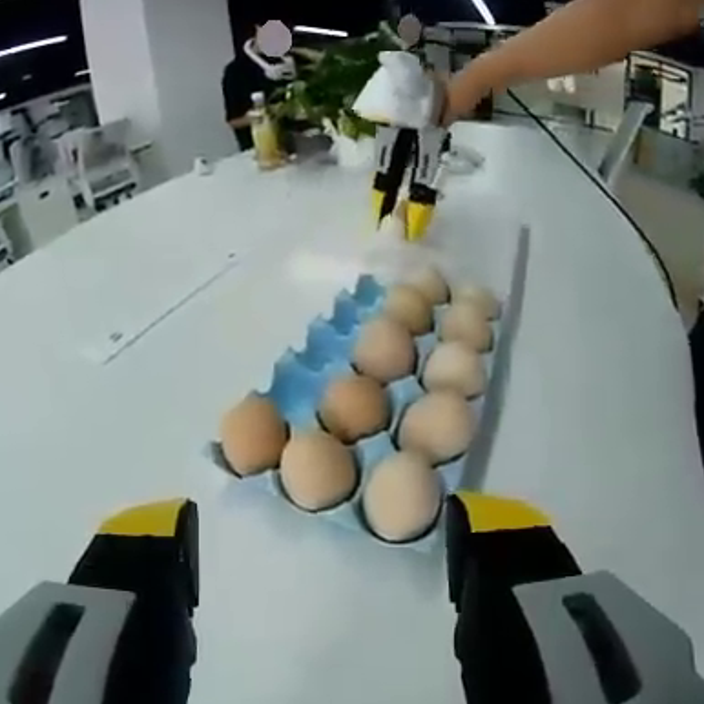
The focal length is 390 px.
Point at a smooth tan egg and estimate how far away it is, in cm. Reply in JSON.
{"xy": [316, 469], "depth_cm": 18.7}
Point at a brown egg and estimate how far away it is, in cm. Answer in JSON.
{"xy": [352, 409], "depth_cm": 21.6}
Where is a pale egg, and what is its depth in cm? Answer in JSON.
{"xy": [402, 495], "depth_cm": 16.8}
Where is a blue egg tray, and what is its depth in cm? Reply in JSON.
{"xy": [305, 369], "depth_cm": 27.3}
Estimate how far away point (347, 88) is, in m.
0.68
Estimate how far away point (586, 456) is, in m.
0.20
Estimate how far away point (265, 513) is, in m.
0.21
